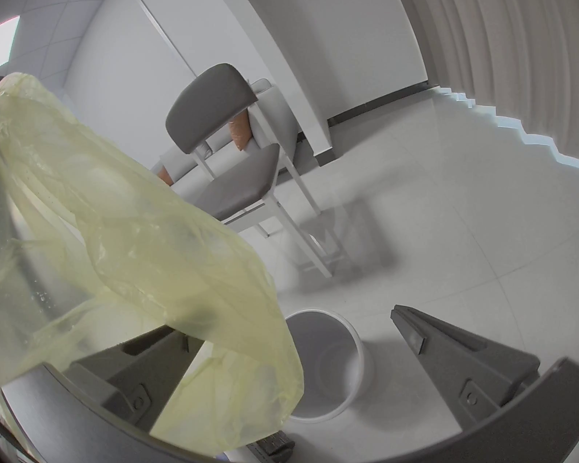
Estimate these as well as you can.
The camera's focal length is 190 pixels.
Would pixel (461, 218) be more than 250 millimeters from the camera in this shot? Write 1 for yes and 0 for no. 1
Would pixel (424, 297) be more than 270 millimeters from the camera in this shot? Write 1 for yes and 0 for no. 1
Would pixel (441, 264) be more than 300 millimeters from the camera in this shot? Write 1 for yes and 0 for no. 1
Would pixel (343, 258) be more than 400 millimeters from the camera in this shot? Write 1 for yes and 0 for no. 1
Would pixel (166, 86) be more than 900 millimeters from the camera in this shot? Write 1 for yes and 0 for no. 1
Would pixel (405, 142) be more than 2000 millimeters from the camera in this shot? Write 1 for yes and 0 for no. 0
